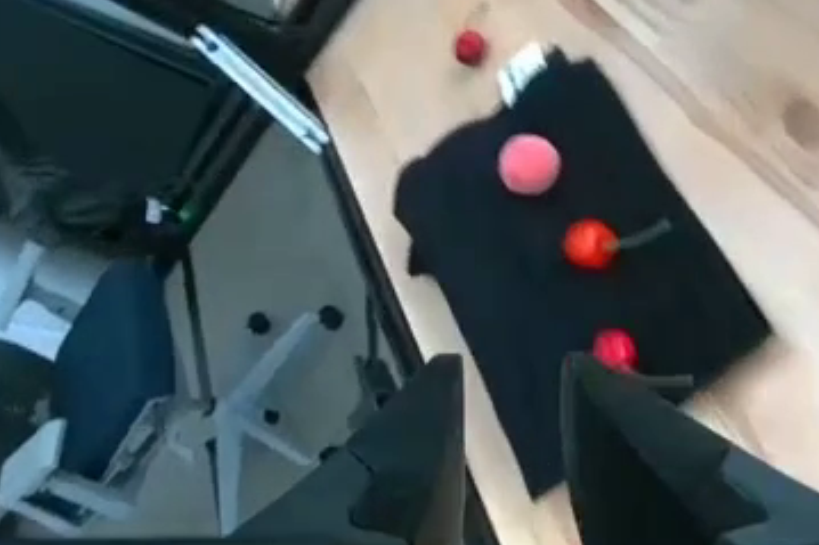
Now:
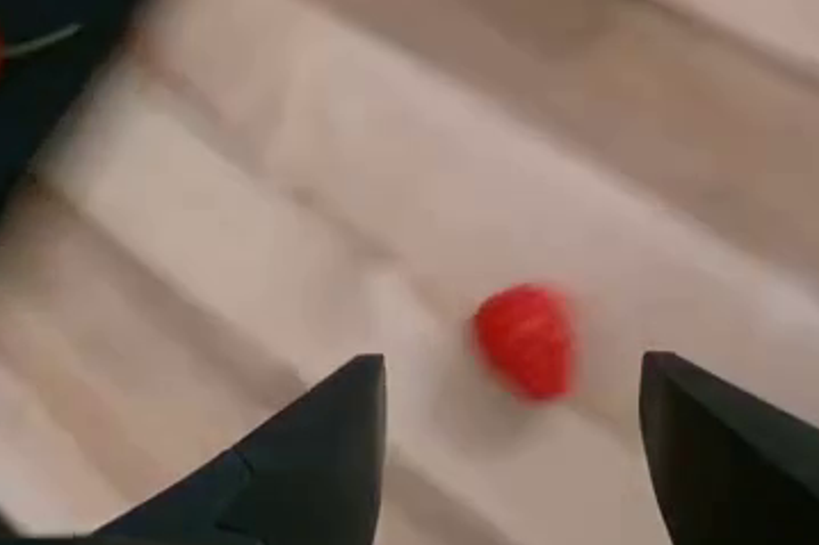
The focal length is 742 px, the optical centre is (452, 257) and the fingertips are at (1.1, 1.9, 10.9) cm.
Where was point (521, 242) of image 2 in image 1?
out of view
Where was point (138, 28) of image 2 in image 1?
[729, 375]
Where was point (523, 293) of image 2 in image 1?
out of view
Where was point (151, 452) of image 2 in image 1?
out of view
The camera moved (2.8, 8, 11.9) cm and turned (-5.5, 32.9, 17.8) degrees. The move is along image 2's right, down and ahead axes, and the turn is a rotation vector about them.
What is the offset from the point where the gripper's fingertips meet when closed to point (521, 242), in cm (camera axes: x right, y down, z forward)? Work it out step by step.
Same point in image 1: out of view, so can't triangulate
Depth by eye ≈ 18.8 cm
Right of the camera = (x - centre x) × depth / focal length = (521 - 452) × 18.8 / 742 = 1.7 cm
Down from the camera = (y - centre y) × depth / focal length = (242 - 257) × 18.8 / 742 = -0.4 cm
From the fingertips = (right, down, depth) - fingertips = (1.7, -0.4, 18.8) - (1.1, 1.9, 10.9) = (0.6, -2.3, 7.9) cm
Would closing now pinch that exact spot? no
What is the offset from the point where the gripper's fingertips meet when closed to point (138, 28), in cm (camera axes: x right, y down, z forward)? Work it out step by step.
Same point in image 1: (729, 375)
Lens distortion: small
With the camera's turn undone = (729, 375) rotated by (5.5, -32.9, -17.8) degrees = (305, 278)
Parallax in y = 278 - 28 = 250 px
Pixels from centre = 278 - 257 = 21 px
Depth = (focal length × move down - pixels from centre × move ahead) / parallax = (742 × 8 - 21 × 11.9) / 250 = (5936 - 249.9) / 250 = 5686.1 / 250 = 22.7 cm
Right of the camera ≈ -9.8 cm
Down from the camera ≈ -7.1 cm
From the fingertips = (right, down, depth) - fingertips = (-9.8, -7.1, 22.7) - (1.1, 1.9, 10.9) = (-10.9, -9.0, 11.8) cm
Would closing now pinch that exact spot? no
